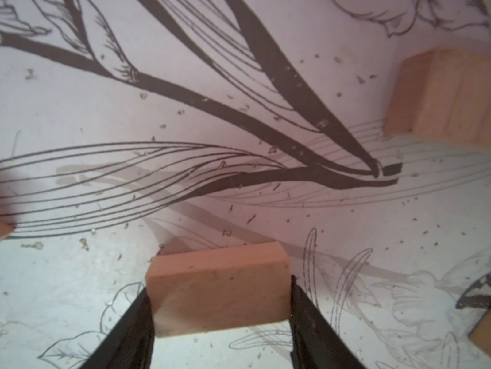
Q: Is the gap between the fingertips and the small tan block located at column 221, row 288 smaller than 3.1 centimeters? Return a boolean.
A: true
